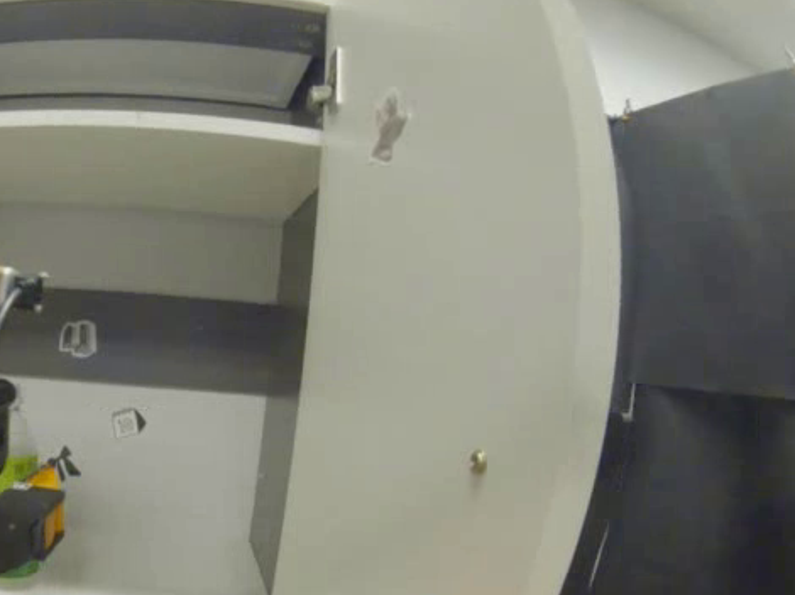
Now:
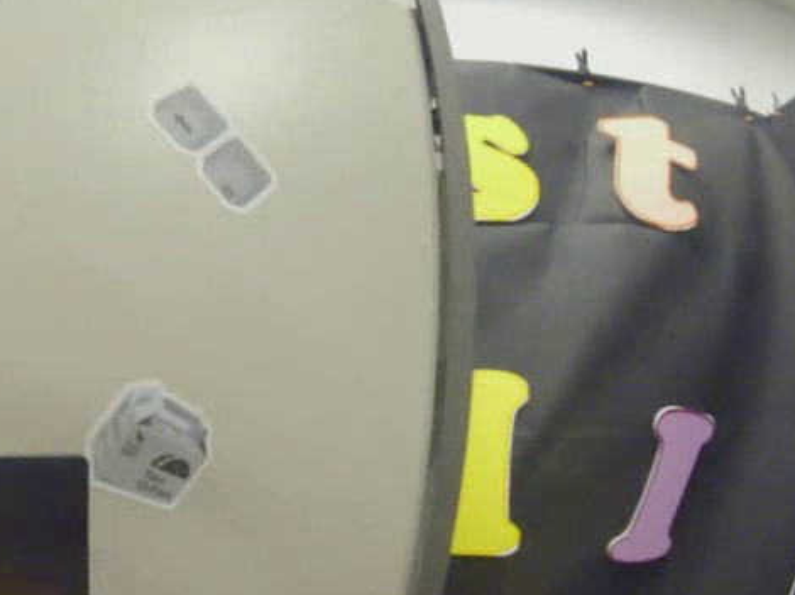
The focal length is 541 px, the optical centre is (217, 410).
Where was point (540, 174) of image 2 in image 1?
hidden
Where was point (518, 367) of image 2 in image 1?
hidden
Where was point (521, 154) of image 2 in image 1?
hidden
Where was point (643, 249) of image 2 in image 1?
hidden
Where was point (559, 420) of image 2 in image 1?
hidden
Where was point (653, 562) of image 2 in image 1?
hidden
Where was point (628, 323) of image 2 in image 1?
hidden
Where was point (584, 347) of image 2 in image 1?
hidden
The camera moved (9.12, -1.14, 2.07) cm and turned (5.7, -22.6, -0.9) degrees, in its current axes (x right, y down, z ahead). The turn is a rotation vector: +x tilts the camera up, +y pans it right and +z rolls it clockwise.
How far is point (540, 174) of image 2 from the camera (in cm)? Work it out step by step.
Same point in image 1: hidden, so can't triangulate
Estimated depth ≈ 68.9 cm
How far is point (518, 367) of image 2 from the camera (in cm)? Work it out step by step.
Same point in image 1: hidden, so can't triangulate
Estimated depth ≈ 70.4 cm
